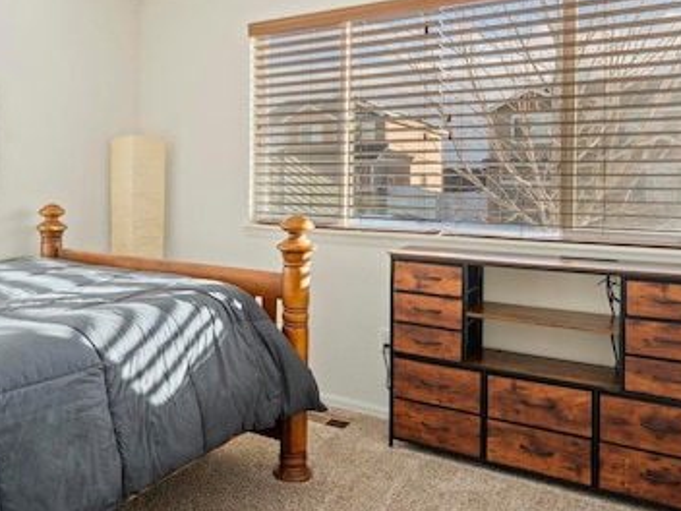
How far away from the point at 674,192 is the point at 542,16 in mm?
923

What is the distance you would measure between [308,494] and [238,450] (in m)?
0.47

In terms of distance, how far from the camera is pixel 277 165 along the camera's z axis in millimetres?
3638

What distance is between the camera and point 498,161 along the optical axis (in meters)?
3.05

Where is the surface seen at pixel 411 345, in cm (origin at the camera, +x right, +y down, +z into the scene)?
(29, 38, 292)

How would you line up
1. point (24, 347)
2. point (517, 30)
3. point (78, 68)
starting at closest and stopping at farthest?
point (24, 347) → point (517, 30) → point (78, 68)

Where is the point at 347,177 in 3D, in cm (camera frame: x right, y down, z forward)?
(3, -42, 346)

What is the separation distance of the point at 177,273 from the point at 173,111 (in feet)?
4.98

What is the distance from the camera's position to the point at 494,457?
278 centimetres

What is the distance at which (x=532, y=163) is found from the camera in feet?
9.78

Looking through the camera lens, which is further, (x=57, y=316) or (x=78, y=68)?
(x=78, y=68)

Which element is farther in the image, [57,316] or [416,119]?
[416,119]

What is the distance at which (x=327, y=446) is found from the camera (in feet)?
9.65

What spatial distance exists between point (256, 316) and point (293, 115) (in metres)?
1.54

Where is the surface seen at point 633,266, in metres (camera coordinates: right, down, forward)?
(1.11, 0.03, 2.65)

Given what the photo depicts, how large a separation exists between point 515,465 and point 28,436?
6.33 ft

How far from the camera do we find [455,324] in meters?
2.82

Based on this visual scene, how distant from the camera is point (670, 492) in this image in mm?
2488

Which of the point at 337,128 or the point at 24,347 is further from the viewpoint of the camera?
the point at 337,128

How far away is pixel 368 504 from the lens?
95.4 inches

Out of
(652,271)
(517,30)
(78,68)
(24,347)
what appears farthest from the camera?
(78,68)

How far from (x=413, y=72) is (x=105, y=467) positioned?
2.33 m

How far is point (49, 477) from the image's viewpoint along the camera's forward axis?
151 cm
